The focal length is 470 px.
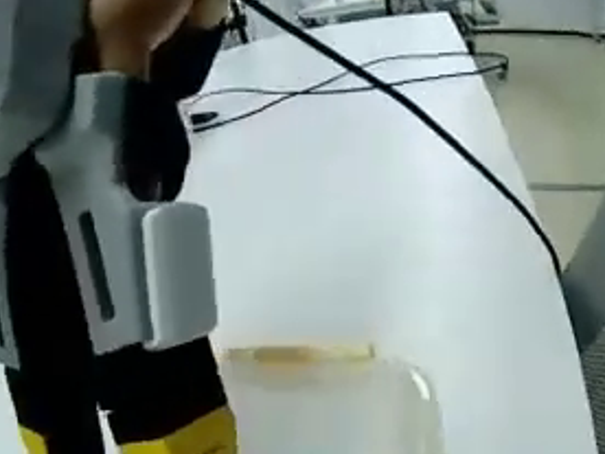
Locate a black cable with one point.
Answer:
(446, 137)

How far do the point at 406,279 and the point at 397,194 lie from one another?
12.7 centimetres

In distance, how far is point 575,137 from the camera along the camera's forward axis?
2256 mm

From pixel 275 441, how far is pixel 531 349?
154mm

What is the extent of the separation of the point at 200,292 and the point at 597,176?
226.8 centimetres

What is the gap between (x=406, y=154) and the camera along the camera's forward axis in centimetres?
48.9

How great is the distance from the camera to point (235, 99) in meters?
0.92

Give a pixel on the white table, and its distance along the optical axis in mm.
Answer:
(393,231), 369 mm

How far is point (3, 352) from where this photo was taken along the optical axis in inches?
5.31

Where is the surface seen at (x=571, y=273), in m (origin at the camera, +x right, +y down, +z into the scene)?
(0.180, 0.023, 0.276)

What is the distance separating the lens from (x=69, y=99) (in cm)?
9.6

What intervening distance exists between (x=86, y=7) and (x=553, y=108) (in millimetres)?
3134

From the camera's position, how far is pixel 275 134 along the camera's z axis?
0.65 meters

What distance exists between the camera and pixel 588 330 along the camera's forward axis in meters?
0.26

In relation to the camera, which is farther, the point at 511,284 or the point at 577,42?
the point at 577,42

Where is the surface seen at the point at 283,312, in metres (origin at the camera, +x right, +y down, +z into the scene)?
(-0.013, 0.059, 0.317)

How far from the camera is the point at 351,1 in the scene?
2939 mm

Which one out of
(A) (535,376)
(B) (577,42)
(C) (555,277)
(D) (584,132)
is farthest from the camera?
(B) (577,42)

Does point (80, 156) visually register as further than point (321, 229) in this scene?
No
